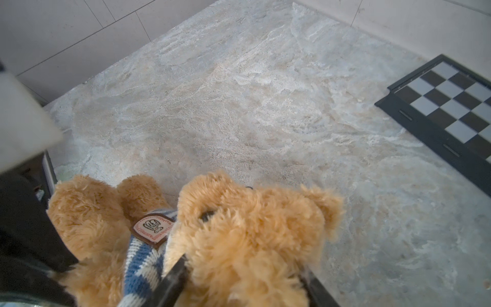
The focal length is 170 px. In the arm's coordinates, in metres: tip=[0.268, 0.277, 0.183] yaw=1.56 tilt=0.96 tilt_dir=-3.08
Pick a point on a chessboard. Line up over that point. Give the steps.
Chessboard: at (437, 101)
Going straight down, the gripper lands at: (248, 264)
Offset right in the picture ≈ 0.306 m
Offset up in the picture ≈ 0.207 m
Picture right, in the arm's axes = (cos(yaw), sin(yaw)) = (cos(1.56), sin(1.56)) = (0.011, 1.000)
Picture up, in the arm's axes = (-sin(yaw), cos(yaw)) = (-1.000, 0.011)
Move = offset right · picture right + offset up · picture up = 0.306 · (0.011, 1.000) + 0.207 · (-1.000, 0.011) = (-0.204, 0.308) m
Goal = tip + move = (0.268, 0.277) + (-0.204, 0.308) = (0.064, 0.585) m
Length of the move = √((-0.204)² + 0.308²) = 0.369 m
Already lined up (within 0.02 m)? 0.369 ≥ 0.02, so no
